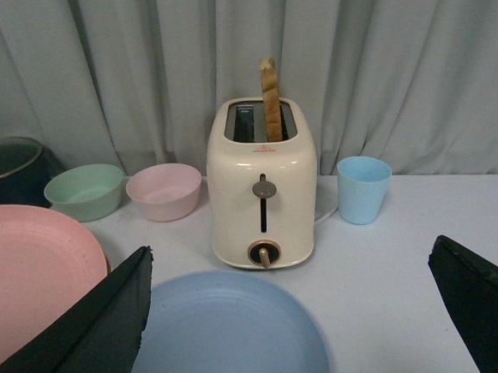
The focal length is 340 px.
remaining stroke from fingertips to the blue cup (cm):
32.0
the blue plate at (x=218, y=321) lateral offset from jaws (cm; positive means left):
4.3
offset from gripper axis to the pink plate at (x=39, y=261) (cm; use signs: + is left and up):
28.2, -25.0
L/R of the blue cup w.r.t. gripper:
right
the pink plate at (x=39, y=261) along-axis offset from the jaw tips (cm):
24.4
